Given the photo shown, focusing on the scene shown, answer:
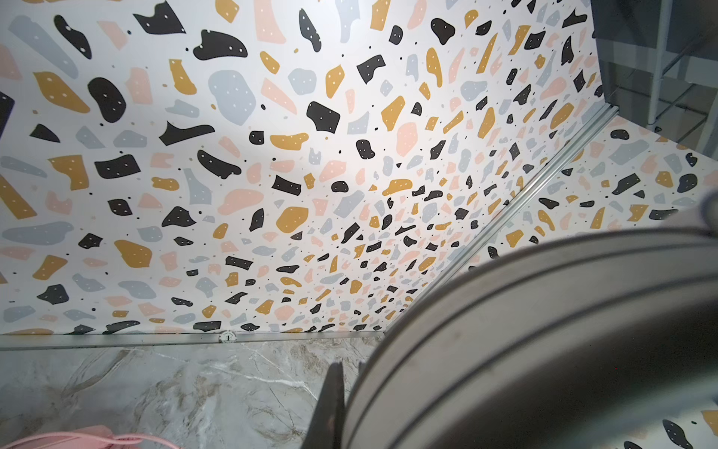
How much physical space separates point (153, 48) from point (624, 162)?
0.99 metres

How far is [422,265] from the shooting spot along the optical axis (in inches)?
32.17

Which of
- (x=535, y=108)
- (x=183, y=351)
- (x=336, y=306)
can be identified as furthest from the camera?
(x=336, y=306)

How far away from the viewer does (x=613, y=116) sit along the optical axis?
666mm

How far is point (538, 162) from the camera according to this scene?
0.72m

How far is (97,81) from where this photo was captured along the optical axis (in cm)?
26.6

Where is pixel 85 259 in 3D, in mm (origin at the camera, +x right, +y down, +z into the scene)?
(-401, 32, 374)

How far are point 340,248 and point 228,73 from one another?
384mm

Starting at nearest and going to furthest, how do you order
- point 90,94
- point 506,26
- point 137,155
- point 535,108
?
point 90,94, point 137,155, point 506,26, point 535,108

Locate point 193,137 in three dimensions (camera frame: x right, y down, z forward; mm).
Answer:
(-214, -123, 334)

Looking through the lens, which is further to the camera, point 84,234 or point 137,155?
point 84,234

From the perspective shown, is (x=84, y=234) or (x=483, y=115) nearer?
(x=84, y=234)

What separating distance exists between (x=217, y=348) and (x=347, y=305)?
0.36m

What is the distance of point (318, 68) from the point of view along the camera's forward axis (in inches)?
13.66

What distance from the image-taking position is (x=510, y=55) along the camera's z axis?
46.6 centimetres

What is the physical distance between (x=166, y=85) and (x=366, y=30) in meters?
0.26

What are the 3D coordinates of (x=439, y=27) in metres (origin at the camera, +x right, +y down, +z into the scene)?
(0.129, -0.296, 0.382)

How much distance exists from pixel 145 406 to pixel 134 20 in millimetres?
516

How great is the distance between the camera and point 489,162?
635mm

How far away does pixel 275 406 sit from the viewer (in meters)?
0.55

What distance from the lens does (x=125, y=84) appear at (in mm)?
276

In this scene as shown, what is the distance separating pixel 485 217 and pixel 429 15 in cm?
58.0
